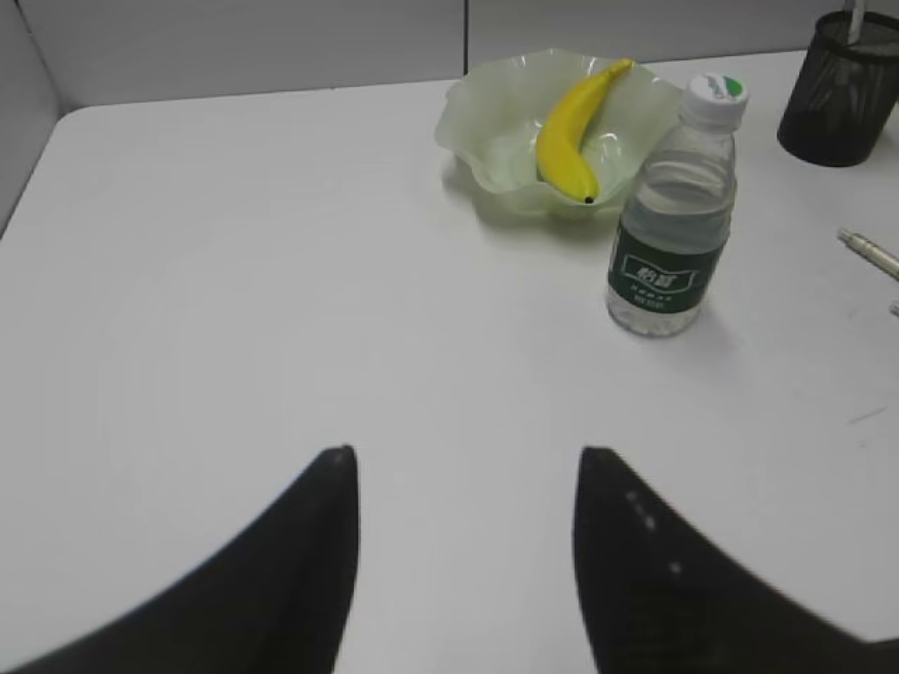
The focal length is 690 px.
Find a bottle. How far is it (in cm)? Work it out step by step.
Location: (674, 232)
Endpoints: (632, 332), (732, 80)
Span in pixels = sqrt((732 - 632)^2 + (332 - 80)^2) = 271 px
Actual span ≈ 17.1 cm
Depth = focal length * actual span / span in pixels = 690 * 17.1 / 271 = 43.5 cm
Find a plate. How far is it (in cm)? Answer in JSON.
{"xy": [485, 118], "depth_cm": 60.5}
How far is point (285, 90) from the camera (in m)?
0.689
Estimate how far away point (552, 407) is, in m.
0.428
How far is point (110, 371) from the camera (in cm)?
45.0
